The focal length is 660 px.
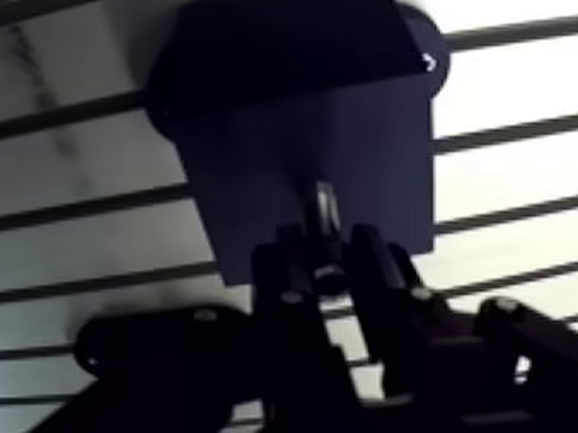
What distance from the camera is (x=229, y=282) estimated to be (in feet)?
0.729

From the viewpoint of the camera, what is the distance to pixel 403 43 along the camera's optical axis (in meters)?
0.187

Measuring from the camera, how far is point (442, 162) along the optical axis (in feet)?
0.946

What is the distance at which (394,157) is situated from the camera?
19.4 cm

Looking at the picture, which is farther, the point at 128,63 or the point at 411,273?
the point at 128,63

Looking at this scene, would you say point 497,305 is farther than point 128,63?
No

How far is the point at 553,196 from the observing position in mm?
308

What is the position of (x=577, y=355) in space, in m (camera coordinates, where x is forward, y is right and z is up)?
(0.120, 0.058, -0.028)

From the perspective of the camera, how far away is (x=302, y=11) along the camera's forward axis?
0.688 ft

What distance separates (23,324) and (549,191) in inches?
11.40

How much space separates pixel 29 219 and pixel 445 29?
20.7 centimetres

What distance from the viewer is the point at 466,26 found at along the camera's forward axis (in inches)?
9.61

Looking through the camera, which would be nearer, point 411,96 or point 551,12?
point 411,96

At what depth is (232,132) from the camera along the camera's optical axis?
0.184m

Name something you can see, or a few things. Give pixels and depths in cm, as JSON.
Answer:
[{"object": "block", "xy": [302, 99], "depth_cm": 17.9}, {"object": "bolt", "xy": [324, 210], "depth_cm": 19.1}]

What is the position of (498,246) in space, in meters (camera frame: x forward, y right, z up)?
(0.328, 0.109, -0.016)

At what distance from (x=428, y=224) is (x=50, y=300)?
213 mm

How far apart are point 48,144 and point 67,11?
0.208 feet
